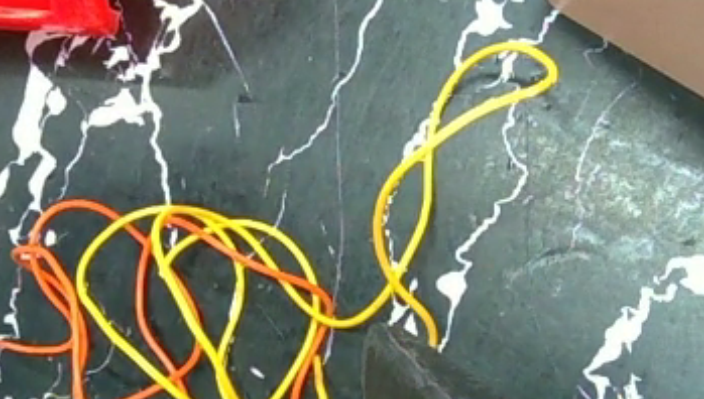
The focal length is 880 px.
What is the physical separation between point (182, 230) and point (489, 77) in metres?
0.093

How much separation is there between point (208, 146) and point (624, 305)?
11.7 centimetres

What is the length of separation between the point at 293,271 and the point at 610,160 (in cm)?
8.3

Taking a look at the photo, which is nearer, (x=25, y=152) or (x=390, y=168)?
(x=390, y=168)

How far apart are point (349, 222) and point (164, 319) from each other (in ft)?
0.200

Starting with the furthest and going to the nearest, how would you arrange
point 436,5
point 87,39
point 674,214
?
point 87,39 > point 436,5 > point 674,214

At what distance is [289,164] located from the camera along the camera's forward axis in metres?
0.243

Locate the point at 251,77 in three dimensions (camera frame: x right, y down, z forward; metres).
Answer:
(-0.029, -0.035, 0.250)

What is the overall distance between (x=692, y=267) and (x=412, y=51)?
3.38 inches

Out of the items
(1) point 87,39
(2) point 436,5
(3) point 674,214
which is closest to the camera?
(3) point 674,214

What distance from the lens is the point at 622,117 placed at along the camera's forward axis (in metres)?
0.222

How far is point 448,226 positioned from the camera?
22.9 cm

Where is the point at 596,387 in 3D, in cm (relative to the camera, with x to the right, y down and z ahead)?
(5.6, 4.4, 21.5)

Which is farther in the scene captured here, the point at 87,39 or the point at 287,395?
the point at 87,39

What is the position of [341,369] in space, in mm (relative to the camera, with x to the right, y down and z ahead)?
(-3, 45, 231)

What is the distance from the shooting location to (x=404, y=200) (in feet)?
0.765

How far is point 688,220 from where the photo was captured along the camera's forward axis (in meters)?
0.215

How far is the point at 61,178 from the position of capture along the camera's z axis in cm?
26.3

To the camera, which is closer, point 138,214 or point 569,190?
point 569,190

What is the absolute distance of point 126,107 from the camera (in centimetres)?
26.0

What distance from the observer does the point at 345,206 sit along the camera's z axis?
23.7 centimetres

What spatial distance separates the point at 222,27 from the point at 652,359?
0.471 ft

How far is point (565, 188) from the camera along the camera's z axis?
223 mm
